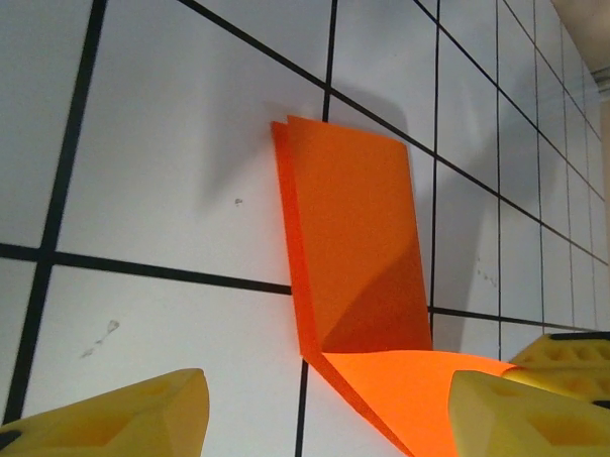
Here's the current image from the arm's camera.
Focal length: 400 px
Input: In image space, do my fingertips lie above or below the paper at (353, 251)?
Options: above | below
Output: below
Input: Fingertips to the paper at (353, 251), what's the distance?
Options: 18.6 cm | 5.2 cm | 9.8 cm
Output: 9.8 cm
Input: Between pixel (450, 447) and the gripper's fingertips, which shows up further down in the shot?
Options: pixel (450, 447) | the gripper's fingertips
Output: pixel (450, 447)
